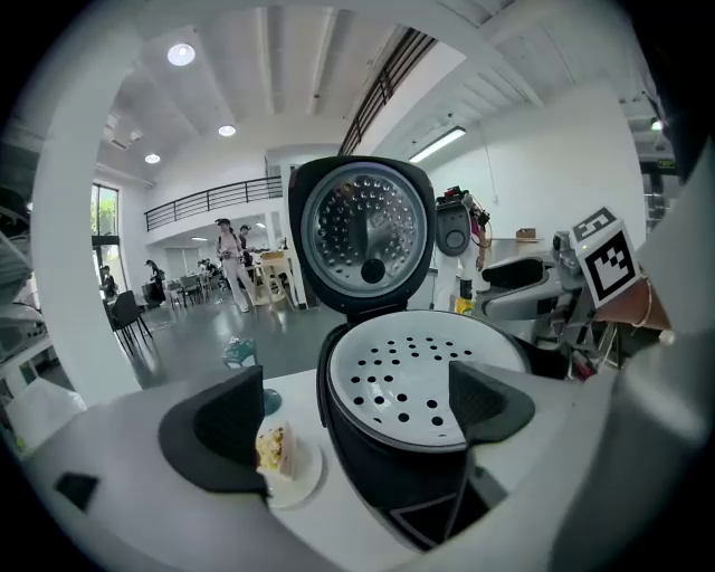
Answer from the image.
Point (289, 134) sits 4.34 m from the camera.
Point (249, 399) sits 0.08 m from the camera.
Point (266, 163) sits 4.58 m from the camera.
